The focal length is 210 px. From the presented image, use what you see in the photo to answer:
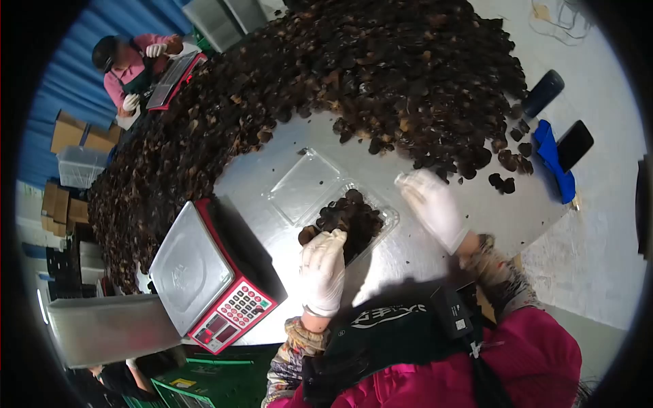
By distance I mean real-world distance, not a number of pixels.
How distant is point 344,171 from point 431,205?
0.699 ft

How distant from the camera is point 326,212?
0.408 metres

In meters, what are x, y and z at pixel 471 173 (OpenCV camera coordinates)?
(0.301, -0.072, 0.377)

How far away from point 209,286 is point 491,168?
2.201 ft

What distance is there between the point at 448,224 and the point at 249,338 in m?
0.529

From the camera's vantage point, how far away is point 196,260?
0.374 m

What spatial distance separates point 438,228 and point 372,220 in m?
0.130

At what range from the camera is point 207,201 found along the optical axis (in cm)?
48.0

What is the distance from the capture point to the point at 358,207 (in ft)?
1.337

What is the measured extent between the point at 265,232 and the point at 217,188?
0.209 meters

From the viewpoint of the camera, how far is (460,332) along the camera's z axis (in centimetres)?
16.6

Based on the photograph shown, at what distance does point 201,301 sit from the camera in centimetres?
35.7

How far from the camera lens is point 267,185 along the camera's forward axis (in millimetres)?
482

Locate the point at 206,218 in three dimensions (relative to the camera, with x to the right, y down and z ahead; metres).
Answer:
(-0.292, 0.026, 0.418)

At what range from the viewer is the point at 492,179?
1.211 feet

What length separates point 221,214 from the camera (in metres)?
0.501

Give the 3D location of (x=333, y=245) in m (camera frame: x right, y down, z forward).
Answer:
(0.001, 0.054, 0.292)
